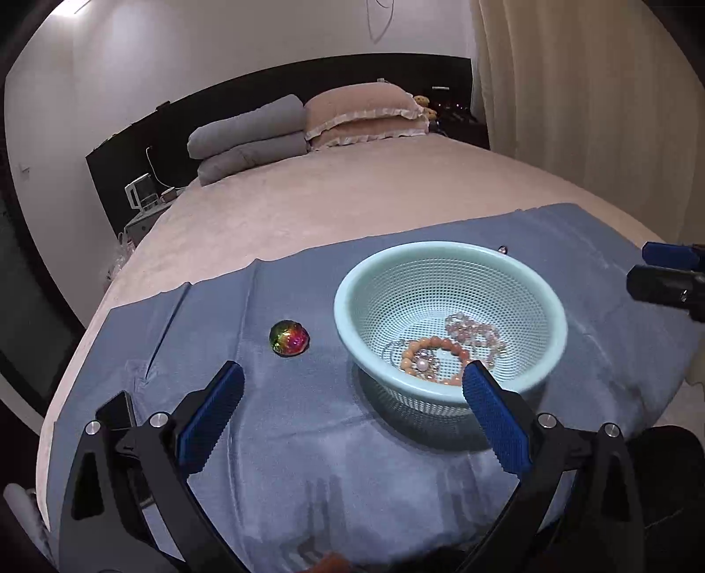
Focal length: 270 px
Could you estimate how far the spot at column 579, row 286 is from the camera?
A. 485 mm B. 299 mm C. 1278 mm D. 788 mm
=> B. 299 mm
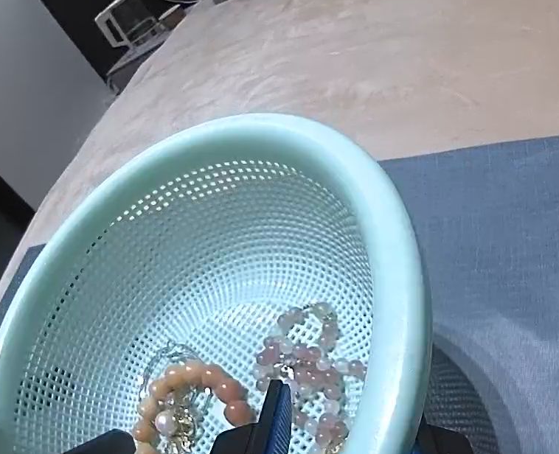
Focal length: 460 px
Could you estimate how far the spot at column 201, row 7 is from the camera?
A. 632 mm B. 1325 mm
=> B. 1325 mm
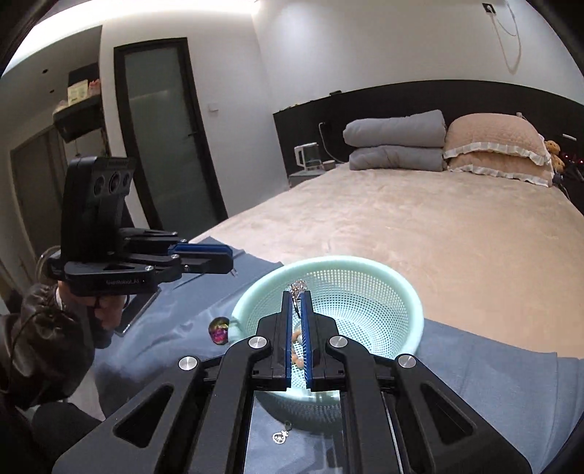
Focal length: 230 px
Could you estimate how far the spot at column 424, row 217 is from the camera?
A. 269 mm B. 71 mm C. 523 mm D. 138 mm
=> C. 523 mm
